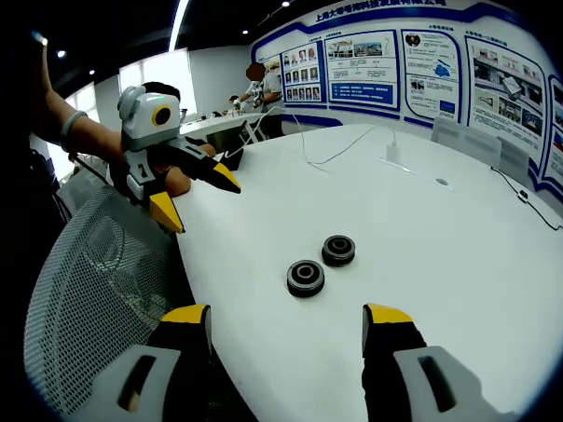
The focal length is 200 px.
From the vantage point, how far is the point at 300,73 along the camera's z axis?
8.816 feet

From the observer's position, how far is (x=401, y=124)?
1.805 meters

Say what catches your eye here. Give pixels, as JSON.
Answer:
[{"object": "mesh chair", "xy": [96, 292]}]

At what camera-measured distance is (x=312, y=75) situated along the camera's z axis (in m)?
2.519

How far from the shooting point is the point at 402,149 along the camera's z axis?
0.631 meters

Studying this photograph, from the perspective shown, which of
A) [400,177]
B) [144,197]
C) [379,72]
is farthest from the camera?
[379,72]

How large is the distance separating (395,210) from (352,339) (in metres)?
0.256

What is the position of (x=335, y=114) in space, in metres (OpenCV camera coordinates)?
(0.775, -1.425, 2.565)

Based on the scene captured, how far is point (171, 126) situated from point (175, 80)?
4423 millimetres

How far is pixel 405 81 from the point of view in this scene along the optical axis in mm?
1475

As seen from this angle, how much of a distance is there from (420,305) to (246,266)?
0.225 metres

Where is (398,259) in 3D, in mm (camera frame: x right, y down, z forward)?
(159, 66, 228)

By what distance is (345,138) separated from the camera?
78.3 centimetres

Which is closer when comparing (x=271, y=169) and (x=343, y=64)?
(x=271, y=169)

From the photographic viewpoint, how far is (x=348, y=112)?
2.365 metres

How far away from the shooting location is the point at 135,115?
160 mm

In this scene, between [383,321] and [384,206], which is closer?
[383,321]

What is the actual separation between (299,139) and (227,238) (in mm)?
631
